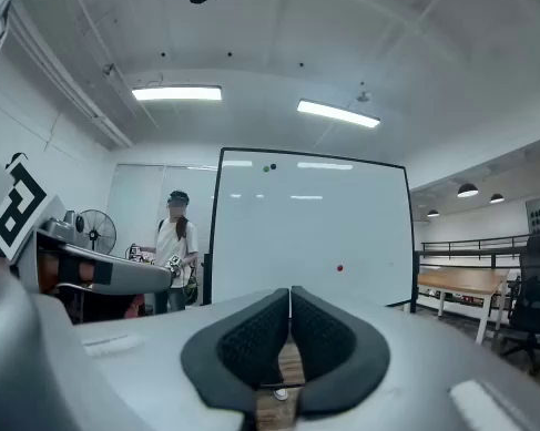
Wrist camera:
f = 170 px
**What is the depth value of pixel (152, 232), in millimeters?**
2621 millimeters

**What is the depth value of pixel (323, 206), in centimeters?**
83.7 centimeters

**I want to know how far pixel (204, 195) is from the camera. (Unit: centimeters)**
277.5 centimeters

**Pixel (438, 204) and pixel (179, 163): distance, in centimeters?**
608.2 centimeters

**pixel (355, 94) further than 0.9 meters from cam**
yep

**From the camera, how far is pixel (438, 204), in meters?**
3.121 meters

